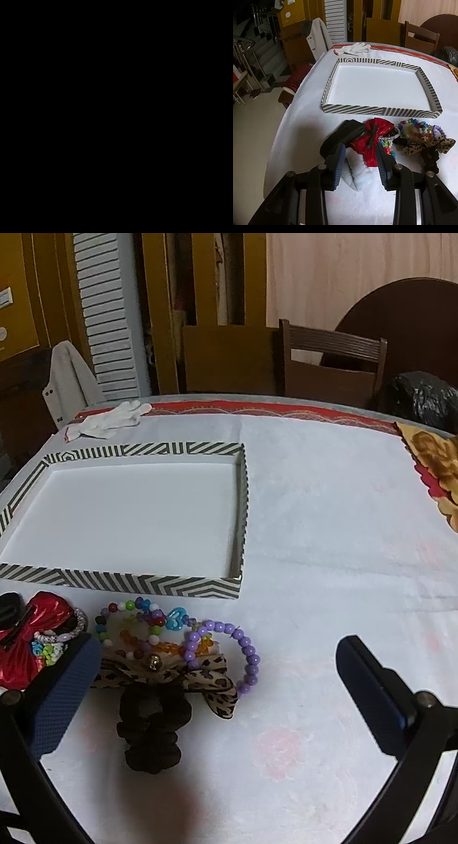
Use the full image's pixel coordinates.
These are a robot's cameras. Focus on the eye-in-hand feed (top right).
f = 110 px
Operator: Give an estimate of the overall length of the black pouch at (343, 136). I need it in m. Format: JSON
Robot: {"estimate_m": 0.102}
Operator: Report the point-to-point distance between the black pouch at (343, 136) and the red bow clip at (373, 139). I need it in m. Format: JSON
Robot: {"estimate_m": 0.058}
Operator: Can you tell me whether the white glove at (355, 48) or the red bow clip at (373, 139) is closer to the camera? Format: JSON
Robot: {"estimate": "red bow clip"}
